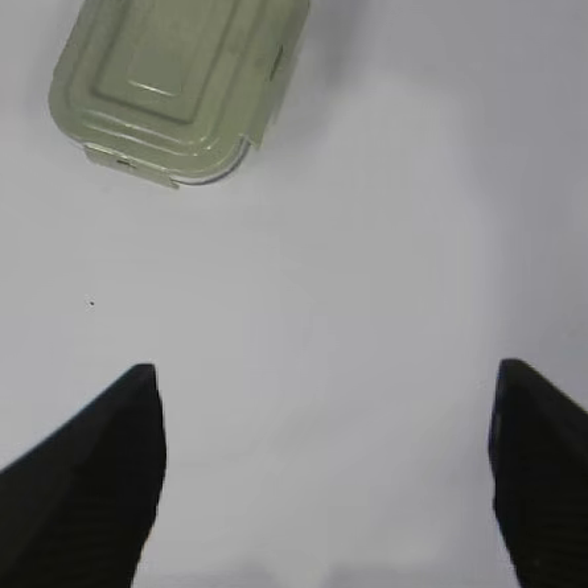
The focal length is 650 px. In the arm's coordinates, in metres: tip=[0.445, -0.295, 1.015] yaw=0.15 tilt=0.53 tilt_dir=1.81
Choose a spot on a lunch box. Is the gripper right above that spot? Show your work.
Lunch box: at (176, 70)
Spot straight below the gripper: (337, 361)
Error right in the image ~ -0.078 m
Error up in the image ~ 0.142 m
Image right, in the arm's axes = (cos(yaw), sin(yaw)) = (cos(0.15), sin(0.15)) = (0.989, 0.149)
Image up, in the arm's axes = (-sin(yaw), cos(yaw)) = (-0.149, 0.989)
Move = error right * image right + error up * image up = -0.078 * (0.989, 0.149) + 0.142 * (-0.149, 0.989) = (-0.098, 0.129) m
Goal = tip + move = (0.445, -0.295) + (-0.098, 0.129) = (0.347, -0.166) m
Distance to move = sqrt((-0.098)**2 + 0.129**2) = 0.162 m
Lined up (within 0.02 m)? 0.162 >= 0.02, so no
